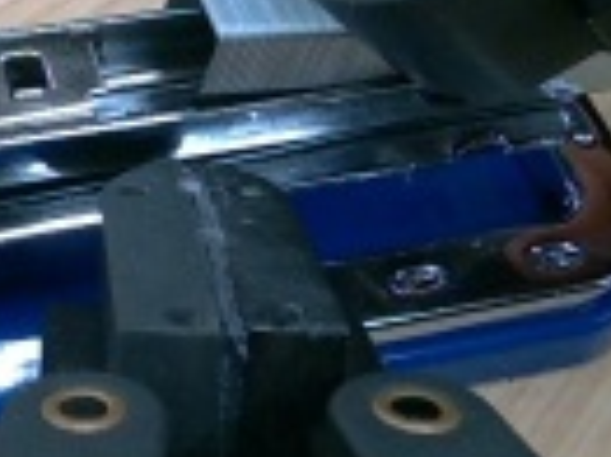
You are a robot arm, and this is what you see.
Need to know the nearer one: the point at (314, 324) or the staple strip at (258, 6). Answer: point at (314, 324)
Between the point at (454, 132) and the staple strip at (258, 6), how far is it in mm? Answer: 33
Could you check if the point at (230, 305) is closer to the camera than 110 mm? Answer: Yep.
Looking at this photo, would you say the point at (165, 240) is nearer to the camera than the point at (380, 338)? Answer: Yep.
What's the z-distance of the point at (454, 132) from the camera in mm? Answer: 125
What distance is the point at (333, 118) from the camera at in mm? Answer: 109
